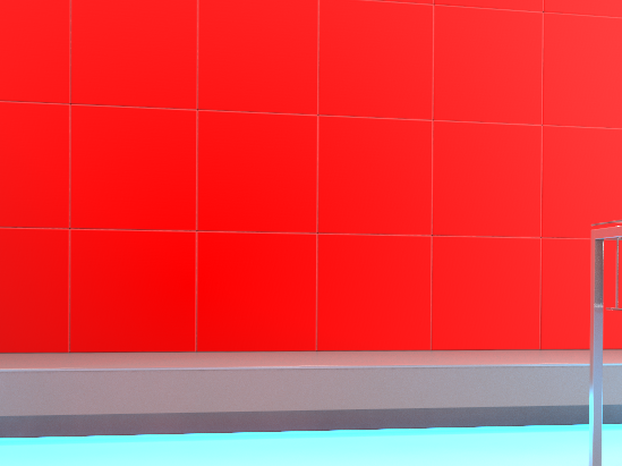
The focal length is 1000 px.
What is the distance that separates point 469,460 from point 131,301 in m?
1.75

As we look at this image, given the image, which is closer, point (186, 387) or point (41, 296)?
point (186, 387)

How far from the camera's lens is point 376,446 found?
328 centimetres

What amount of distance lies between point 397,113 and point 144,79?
1056 millimetres

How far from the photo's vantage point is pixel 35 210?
4155 mm

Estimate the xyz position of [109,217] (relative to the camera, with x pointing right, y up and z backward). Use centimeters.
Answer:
(-81, 6, -419)

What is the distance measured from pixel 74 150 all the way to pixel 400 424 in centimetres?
172

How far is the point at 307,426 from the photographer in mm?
3639

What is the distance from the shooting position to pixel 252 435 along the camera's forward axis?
3.52m

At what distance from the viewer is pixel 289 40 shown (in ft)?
14.1

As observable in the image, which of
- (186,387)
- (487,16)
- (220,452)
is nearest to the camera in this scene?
(220,452)

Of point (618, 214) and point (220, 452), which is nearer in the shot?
point (220, 452)

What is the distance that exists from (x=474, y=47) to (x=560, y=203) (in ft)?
2.58

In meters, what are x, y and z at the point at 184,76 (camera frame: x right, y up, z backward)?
(-0.52, 0.64, -4.25)

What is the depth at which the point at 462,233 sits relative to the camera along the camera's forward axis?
14.3 feet

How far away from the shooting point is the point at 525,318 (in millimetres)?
4371

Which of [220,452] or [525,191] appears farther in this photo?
[525,191]

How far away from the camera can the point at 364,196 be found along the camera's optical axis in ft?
14.2

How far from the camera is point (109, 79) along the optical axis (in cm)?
422

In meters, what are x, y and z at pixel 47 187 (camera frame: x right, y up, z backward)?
(-1.05, 0.18, -4.17)

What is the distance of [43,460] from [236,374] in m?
0.68

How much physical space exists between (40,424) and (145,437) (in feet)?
1.18

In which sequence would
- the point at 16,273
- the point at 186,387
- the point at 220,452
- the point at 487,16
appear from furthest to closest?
the point at 487,16 → the point at 16,273 → the point at 186,387 → the point at 220,452
